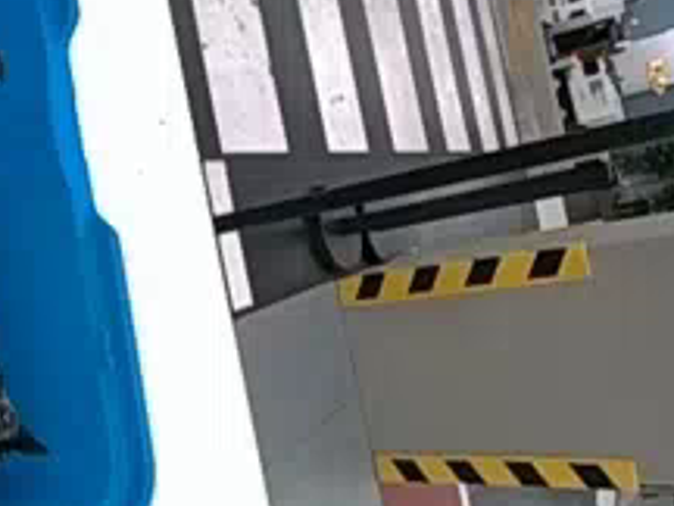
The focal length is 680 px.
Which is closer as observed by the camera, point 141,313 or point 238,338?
point 141,313

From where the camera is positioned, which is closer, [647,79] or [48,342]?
[48,342]

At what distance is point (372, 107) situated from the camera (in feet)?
10.032

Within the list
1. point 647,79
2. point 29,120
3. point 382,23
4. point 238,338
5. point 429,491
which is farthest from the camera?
point 647,79

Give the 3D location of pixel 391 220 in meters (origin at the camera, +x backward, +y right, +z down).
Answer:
(-2.572, 0.190, -0.124)

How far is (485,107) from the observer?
5.262m

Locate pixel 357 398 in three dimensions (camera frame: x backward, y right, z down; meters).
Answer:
(-2.408, 0.059, 0.501)

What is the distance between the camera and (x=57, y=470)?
0.257 m

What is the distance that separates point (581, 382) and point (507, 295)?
0.323m

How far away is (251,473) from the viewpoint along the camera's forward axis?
0.454 metres

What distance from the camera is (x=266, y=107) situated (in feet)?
7.032

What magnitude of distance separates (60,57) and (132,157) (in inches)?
5.32

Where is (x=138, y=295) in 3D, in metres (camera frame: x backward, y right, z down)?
(-0.376, -0.113, 0.024)

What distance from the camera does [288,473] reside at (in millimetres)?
1927

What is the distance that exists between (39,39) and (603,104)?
8102 millimetres

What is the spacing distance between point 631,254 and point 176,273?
1863 millimetres

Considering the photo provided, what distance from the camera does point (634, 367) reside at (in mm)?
2071

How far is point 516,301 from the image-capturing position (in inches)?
85.84

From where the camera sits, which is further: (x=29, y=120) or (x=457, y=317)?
(x=457, y=317)

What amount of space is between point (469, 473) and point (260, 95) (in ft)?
4.572

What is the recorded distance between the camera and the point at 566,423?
217.0cm

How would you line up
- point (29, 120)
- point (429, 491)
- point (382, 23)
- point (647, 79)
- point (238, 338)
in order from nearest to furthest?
point (29, 120) → point (238, 338) → point (429, 491) → point (382, 23) → point (647, 79)

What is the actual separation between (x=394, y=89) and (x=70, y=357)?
3.265 metres
